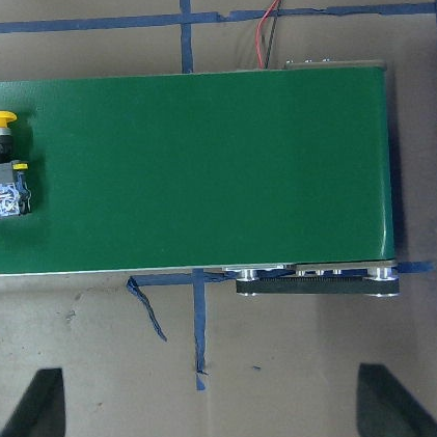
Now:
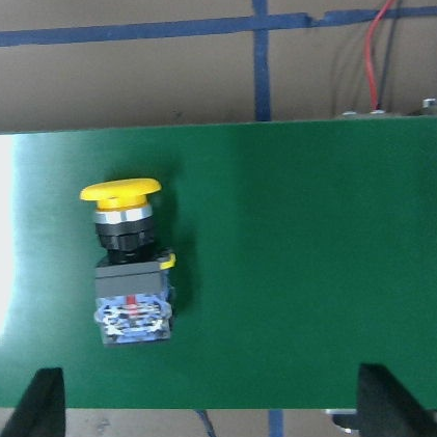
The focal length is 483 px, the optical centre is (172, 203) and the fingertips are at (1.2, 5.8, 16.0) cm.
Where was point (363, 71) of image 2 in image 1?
[255, 50]
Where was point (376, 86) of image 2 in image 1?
[263, 60]
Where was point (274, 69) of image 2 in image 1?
[195, 49]
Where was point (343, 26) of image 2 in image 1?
[242, 21]
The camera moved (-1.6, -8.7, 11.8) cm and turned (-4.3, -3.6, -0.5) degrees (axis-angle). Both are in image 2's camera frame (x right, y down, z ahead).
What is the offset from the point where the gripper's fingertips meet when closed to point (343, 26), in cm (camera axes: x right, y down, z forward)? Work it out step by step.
Same point in image 1: (242, 21)
Lens distortion: small
Corrected for the turn = (242, 21) rotated by (4.3, 3.6, 0.5) degrees = (278, -23)
Shift in x = 278 - 343 = -65 px
Pixels from centre = 278 - 172 = 106 px
Depth = (focal length × move right - pixels from centre × move ahead) / shift = (483 × (-1.6) - 106 × 11.8) / (-65) = (-772.8 - 1250.8) / (-65) = -2023.6 / (-65) = 31.1 cm
Right of the camera = (x - centre x) × depth / focal length = (343 - 172) × 31.1 / 483 = 11.0 cm
Down from the camera = (y - centre y) × depth / focal length = (26 - 203) × 31.1 / 483 = -11.4 cm
From the fingertips = (right, down, depth) - fingertips = (11.0, -11.4, 31.1) - (1.2, 5.8, 16.0) = (9.8, -17.2, 15.1) cm
Would closing now pinch that exact spot? no
